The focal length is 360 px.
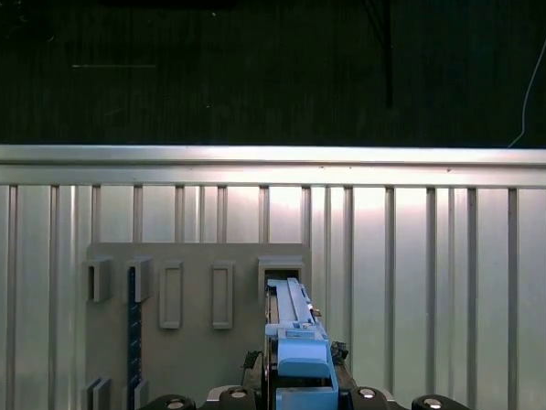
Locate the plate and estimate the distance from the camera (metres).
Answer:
(196, 367), 0.325 metres

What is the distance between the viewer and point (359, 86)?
1.176 meters

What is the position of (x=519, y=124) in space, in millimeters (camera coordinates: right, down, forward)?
(817, -265, 1202)

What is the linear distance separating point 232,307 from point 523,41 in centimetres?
139.9

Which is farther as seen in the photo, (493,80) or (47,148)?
(493,80)

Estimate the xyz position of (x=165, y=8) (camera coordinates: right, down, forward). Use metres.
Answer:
(-0.347, -0.630, 1.172)

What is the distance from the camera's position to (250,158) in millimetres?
341

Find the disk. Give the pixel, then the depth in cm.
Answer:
(296, 343), 13.3 cm

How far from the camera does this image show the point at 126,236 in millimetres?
337

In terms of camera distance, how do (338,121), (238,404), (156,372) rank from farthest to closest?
(338,121) → (156,372) → (238,404)

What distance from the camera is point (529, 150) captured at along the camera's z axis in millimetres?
346

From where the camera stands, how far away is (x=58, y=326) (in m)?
0.333

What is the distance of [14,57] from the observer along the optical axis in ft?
3.792

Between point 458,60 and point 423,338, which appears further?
point 458,60

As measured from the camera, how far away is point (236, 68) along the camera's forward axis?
1.169 meters

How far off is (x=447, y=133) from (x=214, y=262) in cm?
109.9

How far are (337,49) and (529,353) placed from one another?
1.055 meters

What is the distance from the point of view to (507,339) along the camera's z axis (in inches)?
13.45

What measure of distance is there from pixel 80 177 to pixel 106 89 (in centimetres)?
95.5
